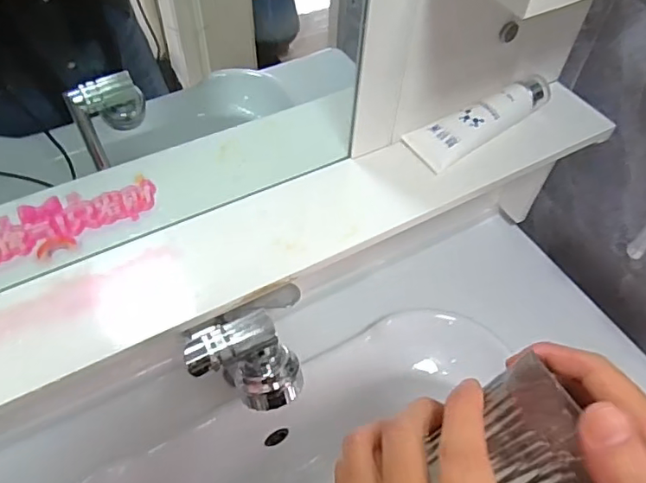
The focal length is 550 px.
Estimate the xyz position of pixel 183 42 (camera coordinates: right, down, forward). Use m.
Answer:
(-0.513, -0.733, 2.015)

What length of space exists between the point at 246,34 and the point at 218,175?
5.318 ft

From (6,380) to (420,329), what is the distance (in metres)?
0.428

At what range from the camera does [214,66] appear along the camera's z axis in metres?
2.051

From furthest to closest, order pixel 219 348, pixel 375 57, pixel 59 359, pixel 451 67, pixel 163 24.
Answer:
1. pixel 163 24
2. pixel 451 67
3. pixel 375 57
4. pixel 59 359
5. pixel 219 348

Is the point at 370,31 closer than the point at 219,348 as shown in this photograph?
No

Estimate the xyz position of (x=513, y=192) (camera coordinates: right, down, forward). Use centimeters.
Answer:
(26.7, -6.9, 77.9)

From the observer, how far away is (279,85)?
35.86 inches

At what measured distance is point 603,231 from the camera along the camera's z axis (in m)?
0.738

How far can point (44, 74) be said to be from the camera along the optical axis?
782 mm

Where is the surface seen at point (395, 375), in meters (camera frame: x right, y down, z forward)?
(0.084, 0.155, 0.641)

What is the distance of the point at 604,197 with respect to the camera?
714 mm

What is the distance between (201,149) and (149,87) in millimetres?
505

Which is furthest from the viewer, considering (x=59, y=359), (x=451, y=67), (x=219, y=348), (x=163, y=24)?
(x=163, y=24)

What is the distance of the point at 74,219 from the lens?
17.06 inches

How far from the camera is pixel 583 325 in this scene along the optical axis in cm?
72.7

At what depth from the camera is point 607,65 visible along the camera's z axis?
25.00 inches

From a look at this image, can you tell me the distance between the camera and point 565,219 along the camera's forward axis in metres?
0.785

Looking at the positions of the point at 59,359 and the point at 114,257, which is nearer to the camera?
the point at 59,359

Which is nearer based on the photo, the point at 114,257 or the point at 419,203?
the point at 114,257

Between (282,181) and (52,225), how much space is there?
0.699ft

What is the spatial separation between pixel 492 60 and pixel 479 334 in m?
0.310

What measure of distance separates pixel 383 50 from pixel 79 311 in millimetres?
332
